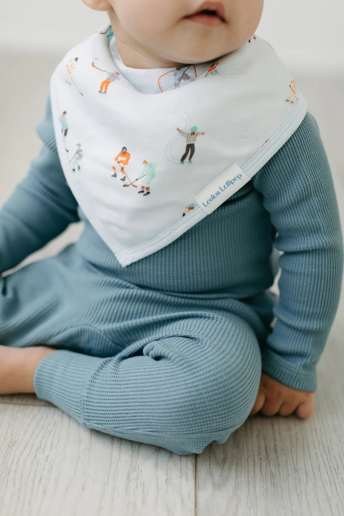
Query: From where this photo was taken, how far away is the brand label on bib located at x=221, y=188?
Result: 679 mm
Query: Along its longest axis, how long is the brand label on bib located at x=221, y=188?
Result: 48 mm
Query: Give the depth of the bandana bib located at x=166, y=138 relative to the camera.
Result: 674 mm
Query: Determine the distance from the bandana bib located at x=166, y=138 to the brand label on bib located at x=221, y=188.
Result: 65 mm
